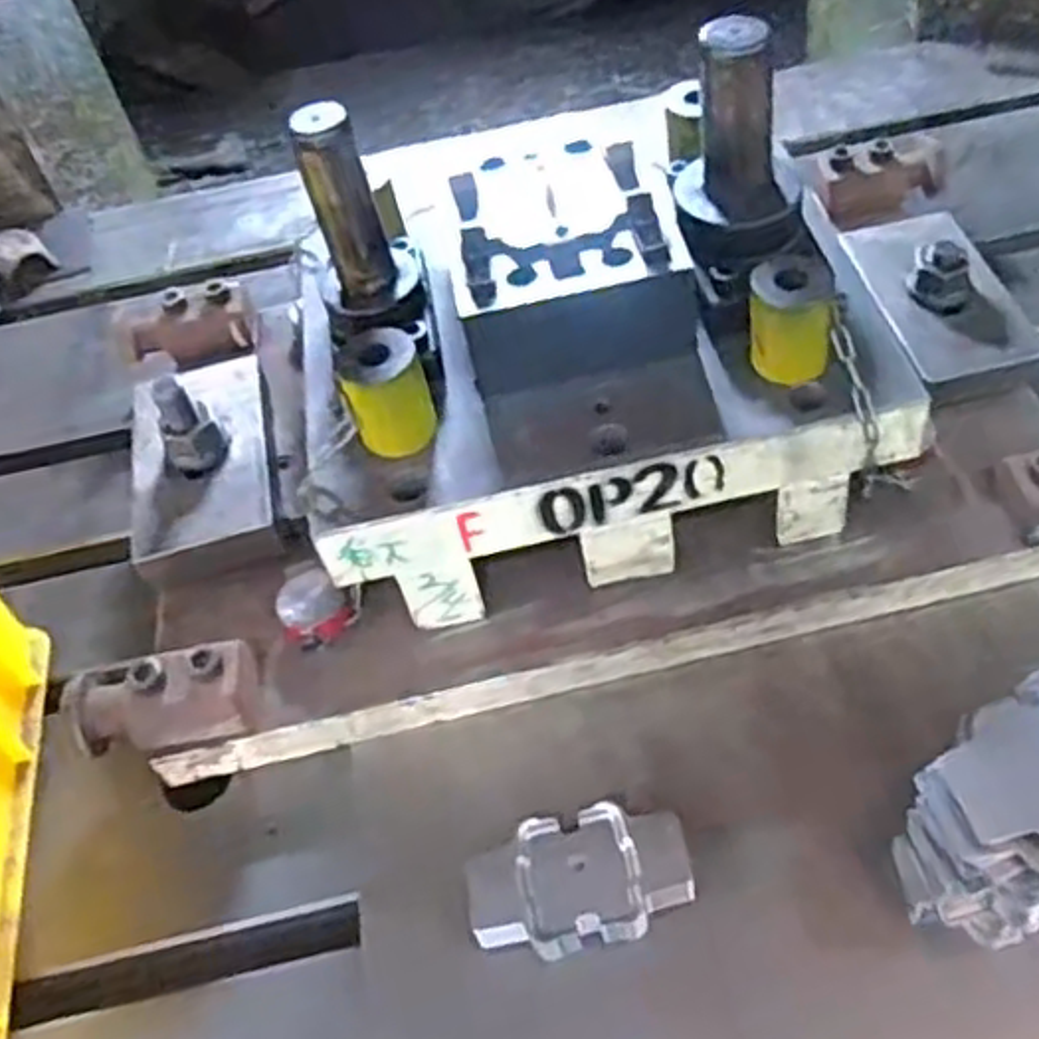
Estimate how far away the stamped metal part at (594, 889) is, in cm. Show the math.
Edge pixels: (468, 908), (690, 857)
True span ≈ 10.8 cm
Apparent span = sqrt((690 - 468)^2 + (908 - 857)^2) = 228 px
Focal length ≈ 1100 px
Distance from the camera = focal length * true span / apparent span = 1100 * 10.8 / 228 = 52.1 cm
